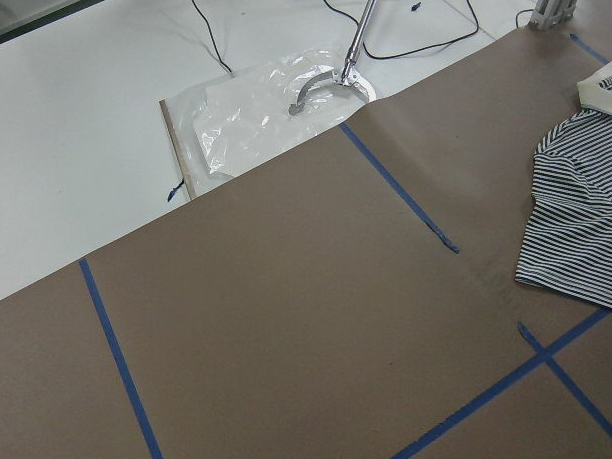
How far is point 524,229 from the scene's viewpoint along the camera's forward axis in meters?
0.575

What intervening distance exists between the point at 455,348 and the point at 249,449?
0.802 feet

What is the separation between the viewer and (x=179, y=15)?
1004mm

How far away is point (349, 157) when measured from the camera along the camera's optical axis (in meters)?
0.652

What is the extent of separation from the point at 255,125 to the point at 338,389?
1.634ft

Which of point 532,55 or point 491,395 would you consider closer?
point 491,395

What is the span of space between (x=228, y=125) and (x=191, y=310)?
390 millimetres

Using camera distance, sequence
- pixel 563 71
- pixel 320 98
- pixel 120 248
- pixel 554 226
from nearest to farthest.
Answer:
pixel 554 226, pixel 120 248, pixel 563 71, pixel 320 98

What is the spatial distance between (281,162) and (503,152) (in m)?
0.305

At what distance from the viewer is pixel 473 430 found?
470 millimetres

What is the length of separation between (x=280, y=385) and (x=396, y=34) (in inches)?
28.69

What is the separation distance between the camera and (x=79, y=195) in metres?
0.785

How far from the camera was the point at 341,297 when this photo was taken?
0.551 m

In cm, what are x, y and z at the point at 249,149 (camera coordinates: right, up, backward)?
(-9.7, 13.8, -80.0)

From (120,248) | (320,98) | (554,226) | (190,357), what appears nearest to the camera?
(190,357)

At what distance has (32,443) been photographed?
0.499 m

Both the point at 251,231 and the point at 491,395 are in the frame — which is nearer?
the point at 491,395

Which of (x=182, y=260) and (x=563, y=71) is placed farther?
(x=563, y=71)

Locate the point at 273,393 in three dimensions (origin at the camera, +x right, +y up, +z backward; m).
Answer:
(-0.035, -0.178, -0.504)

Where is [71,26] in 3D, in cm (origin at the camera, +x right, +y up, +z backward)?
(-51.3, 44.4, -101.4)

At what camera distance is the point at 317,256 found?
580 mm

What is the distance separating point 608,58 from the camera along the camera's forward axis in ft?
2.310

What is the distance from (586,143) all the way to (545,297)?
0.792 ft
